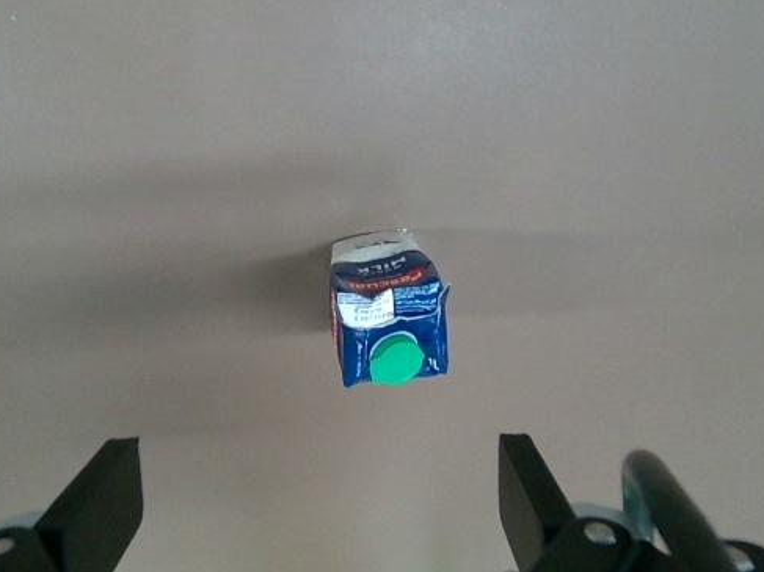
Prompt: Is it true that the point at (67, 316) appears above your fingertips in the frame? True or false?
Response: True.

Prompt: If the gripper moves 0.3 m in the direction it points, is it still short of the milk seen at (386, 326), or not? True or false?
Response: False

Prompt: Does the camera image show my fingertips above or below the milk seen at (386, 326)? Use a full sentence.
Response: The fingertips appear below the milk seen at (386, 326) in the camera image.

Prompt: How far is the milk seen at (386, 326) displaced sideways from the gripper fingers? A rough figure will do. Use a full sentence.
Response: Relative to the jaws, the side-to-side position of the milk seen at (386, 326) is 0.03 m right.

